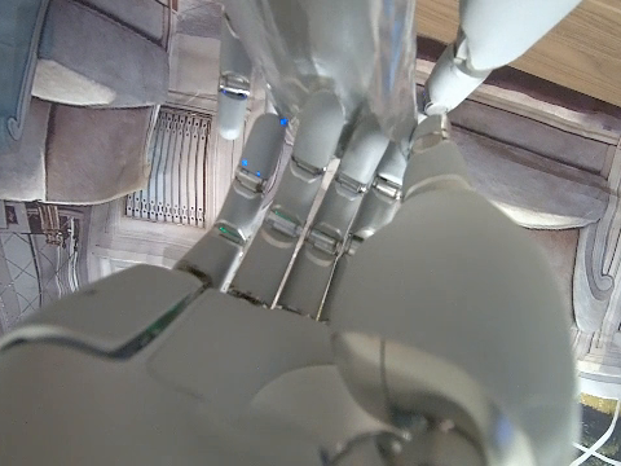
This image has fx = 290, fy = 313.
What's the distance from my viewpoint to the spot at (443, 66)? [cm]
14.4 cm
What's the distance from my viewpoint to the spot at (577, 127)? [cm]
47.3 cm
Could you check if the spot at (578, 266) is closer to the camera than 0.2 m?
no
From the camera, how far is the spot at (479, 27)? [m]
0.113 m
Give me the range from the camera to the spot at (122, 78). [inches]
19.4 in
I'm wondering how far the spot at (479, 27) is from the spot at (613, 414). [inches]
30.1 in
